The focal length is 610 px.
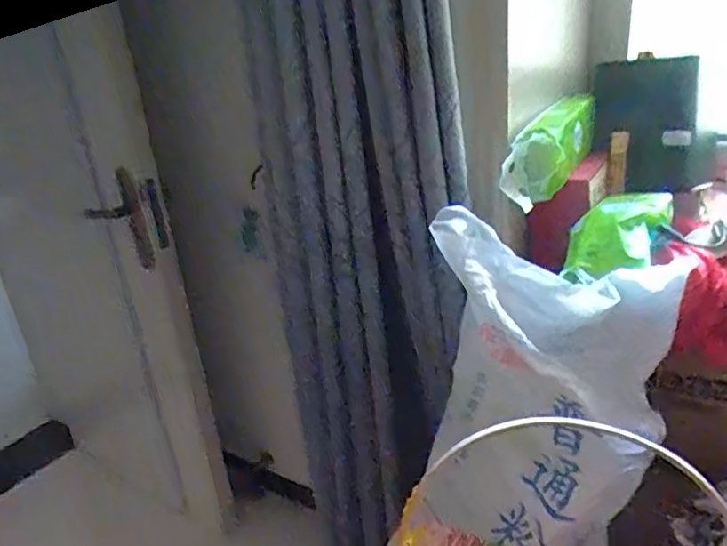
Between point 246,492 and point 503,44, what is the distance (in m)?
1.172

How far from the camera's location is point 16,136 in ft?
0.938

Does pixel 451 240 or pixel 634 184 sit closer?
pixel 451 240

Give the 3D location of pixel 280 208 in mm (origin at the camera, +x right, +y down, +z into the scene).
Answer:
(-153, -118, 1120)

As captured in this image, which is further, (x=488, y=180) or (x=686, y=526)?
(x=488, y=180)

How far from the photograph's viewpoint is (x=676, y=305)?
2.974 ft

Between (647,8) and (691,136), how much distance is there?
0.374 meters

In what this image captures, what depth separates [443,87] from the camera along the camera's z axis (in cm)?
95.8

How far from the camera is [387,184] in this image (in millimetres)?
1108

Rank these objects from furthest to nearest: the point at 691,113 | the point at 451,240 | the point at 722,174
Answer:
the point at 722,174, the point at 691,113, the point at 451,240

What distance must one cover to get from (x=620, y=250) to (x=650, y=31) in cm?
70.8

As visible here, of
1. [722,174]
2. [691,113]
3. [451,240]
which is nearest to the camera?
[451,240]

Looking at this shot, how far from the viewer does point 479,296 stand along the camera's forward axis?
0.887 metres

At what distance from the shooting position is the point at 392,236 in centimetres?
119.5

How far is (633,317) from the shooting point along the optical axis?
906 millimetres

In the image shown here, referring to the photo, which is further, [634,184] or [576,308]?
[634,184]

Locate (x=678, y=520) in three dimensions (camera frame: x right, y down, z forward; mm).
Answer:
(503, 395, 972)

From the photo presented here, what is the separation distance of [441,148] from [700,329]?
0.500 metres

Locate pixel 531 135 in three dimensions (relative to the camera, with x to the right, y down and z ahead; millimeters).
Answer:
(274, -224, 996)

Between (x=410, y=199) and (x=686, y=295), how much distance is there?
18.97 inches

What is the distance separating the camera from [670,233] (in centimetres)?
99.4

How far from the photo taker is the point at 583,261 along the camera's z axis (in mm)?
946

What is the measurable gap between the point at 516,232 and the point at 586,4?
573 millimetres
